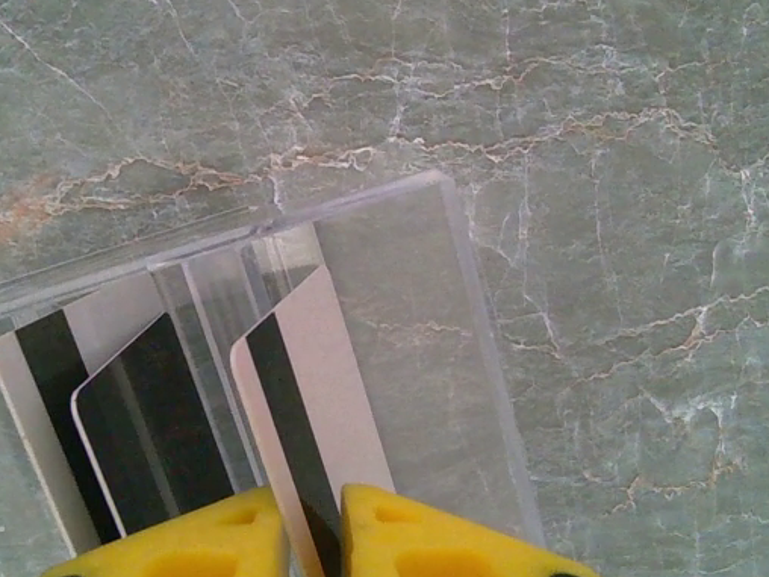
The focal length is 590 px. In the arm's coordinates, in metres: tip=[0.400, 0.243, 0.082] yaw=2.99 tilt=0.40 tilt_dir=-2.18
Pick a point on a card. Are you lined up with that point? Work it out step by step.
Card: at (294, 365)
Where the gripper would land: (317, 511)
Error right in the picture: about -0.004 m
Error up in the picture: about 0.024 m
Picture right, in the arm's axes = (cos(yaw), sin(yaw)) = (cos(2.99), sin(2.99)) = (-0.989, 0.151)
Picture up, in the arm's axes = (-sin(yaw), cos(yaw)) = (-0.151, -0.989)
Move = error right * picture right + error up * picture up = -0.004 * (-0.989, 0.151) + 0.024 * (-0.151, -0.989) = (0.000, -0.024) m
New position = tip + move = (0.400, 0.243) + (0.000, -0.024) = (0.400, 0.219) m
Length of the move = sqrt(0.000^2 + (-0.024)^2) = 0.024 m
Lined up (within 0.02 m)? 0.024 >= 0.02, so no
